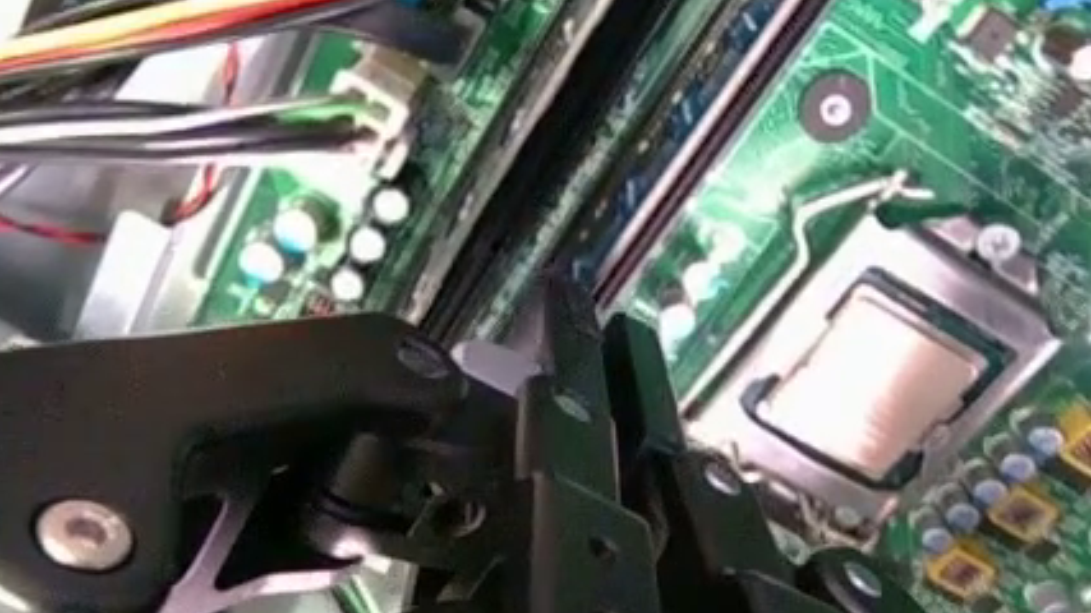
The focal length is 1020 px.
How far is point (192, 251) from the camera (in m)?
0.20
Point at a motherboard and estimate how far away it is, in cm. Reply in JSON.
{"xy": [954, 192], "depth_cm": 17.5}
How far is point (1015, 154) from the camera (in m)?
0.17
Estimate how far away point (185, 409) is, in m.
0.09
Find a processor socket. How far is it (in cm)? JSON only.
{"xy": [852, 397], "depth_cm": 19.2}
